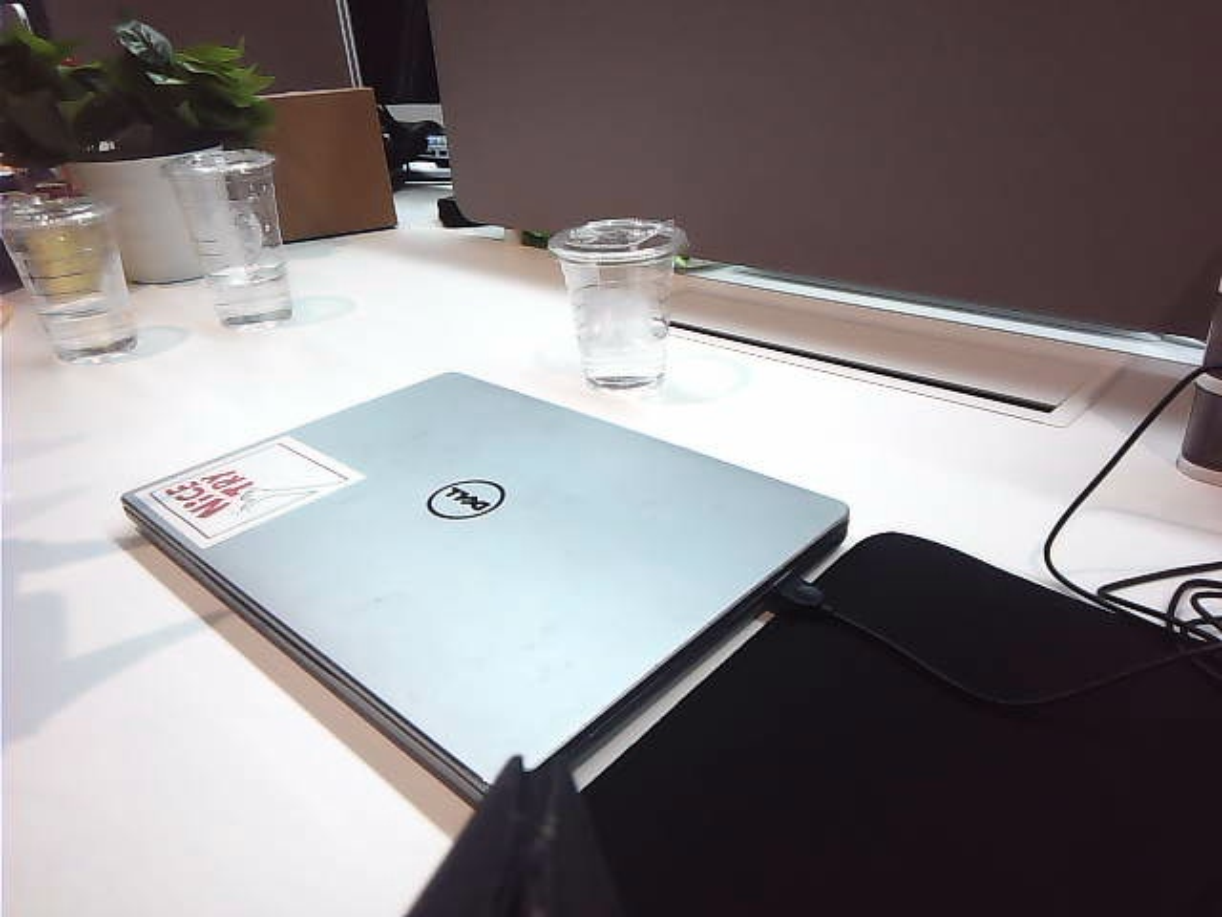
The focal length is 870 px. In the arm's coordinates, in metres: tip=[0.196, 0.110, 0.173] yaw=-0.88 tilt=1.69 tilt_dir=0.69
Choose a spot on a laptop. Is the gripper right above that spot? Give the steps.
Laptop: pixel (478, 554)
Spot straight below the gripper: below the image
Offset right in the image ≈ -0.067 m
Offset up in the image ≈ 0.276 m
Image right, in the arm's axes = (cos(yaw), sin(yaw)) = (cos(-0.88), sin(-0.88)) = (0.637, -0.771)
Image up, in the arm's axes = (-sin(yaw), cos(yaw)) = (0.771, 0.637)
Move = offset right × image right + offset up × image up = -0.067 × (0.637, -0.771) + 0.276 × (0.771, 0.637) = (0.170, 0.227) m
Target = tip + move = (0.196, 0.110) + (0.170, 0.227) = (0.366, 0.337) m
Length of the move = √(0.170² + 0.227²) = 0.284 m
Lined up (within 0.02 m)? 0.284 ≥ 0.02, so no
